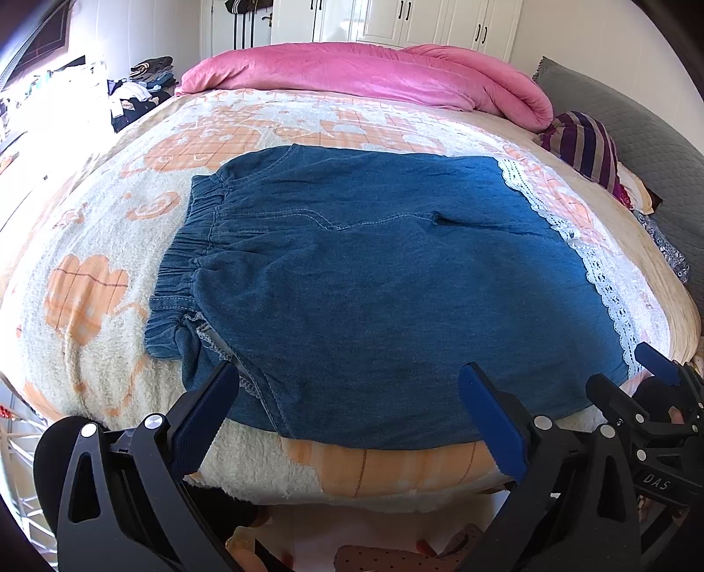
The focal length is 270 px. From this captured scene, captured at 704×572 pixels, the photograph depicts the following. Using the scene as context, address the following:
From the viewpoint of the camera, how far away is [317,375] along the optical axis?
14.4 cm

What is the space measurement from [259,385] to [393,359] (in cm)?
8.0

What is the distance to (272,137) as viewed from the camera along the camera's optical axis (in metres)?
0.364

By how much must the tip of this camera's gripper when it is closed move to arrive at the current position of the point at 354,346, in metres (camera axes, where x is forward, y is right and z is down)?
(0.030, 0.003, -0.001)

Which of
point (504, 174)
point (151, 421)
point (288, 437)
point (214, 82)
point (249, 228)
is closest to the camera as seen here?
point (151, 421)

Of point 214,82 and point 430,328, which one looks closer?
point 430,328

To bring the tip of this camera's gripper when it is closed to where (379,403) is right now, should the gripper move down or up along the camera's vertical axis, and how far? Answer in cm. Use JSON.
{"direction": "down", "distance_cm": 2.9}

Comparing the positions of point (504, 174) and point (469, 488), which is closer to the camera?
point (469, 488)

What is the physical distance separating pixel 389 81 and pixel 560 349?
0.857 metres

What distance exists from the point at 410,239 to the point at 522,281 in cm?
11.3

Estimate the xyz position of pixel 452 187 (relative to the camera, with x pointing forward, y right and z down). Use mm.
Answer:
(313, 132, -133)

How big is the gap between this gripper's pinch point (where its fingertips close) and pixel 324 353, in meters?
0.027

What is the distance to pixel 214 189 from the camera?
237mm

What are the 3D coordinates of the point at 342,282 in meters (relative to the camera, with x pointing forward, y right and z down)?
(0.187, -0.005, -0.006)

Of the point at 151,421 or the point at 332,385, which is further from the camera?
the point at 332,385

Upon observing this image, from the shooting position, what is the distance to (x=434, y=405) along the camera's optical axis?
0.475 feet

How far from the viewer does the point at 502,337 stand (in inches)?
6.90

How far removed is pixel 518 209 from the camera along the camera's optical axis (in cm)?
32.0

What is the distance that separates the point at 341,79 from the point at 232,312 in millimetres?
823

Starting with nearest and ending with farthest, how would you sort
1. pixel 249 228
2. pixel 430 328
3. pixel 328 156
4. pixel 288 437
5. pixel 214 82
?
1. pixel 288 437
2. pixel 430 328
3. pixel 249 228
4. pixel 328 156
5. pixel 214 82

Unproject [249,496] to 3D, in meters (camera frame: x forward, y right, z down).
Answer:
(0.129, -0.065, 0.134)

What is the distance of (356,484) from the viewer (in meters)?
0.136

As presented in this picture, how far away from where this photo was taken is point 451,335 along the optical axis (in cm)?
17.3

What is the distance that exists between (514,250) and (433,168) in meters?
0.162

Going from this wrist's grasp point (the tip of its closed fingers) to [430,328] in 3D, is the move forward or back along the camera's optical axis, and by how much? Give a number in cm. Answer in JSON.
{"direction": "forward", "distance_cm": 4.4}

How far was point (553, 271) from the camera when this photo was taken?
235mm

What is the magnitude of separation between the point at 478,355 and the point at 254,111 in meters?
0.598
